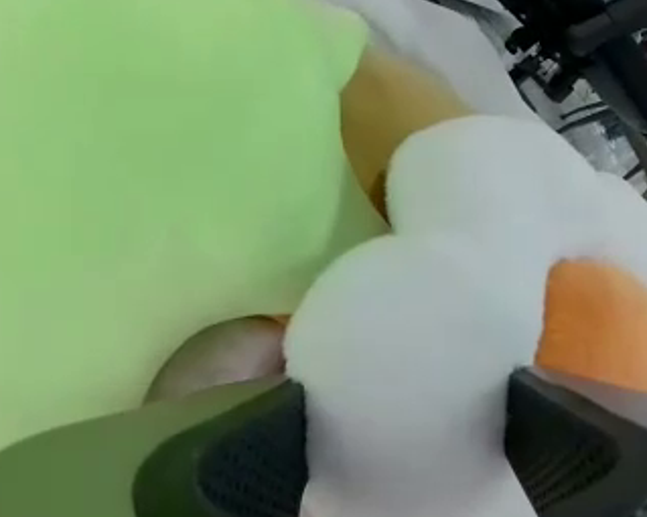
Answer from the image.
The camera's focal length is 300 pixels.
1. Length of the straight line joining the surface at <390, 23> and the surface at <357, 471>?
Options: 29.2 inches | 53.1 inches | 16.1 inches
16.1 inches
2. how far is the surface at <453, 110> from the surface at <337, 406> in real life
Options: 5.0 inches | 13.4 inches | 21.9 inches | 8.2 inches
13.4 inches
3. Estimate depth: the surface at <459, 438>.
Options: 3.1 inches | 6.4 inches | 1.5 inches
3.1 inches
4. Estimate how far from the lens the surface at <453, 110> is.
Options: 12.1 inches | 24.4 inches | 49.0 inches | 6.0 inches
12.1 inches
5. how far away is the surface at <441, 333> from the camera in this shot
Options: 1.7 inches | 3.3 inches | 6.3 inches
3.3 inches
6. is the surface at <337, 406> closer than 6.8 inches to the camera
Options: Yes | No
Yes
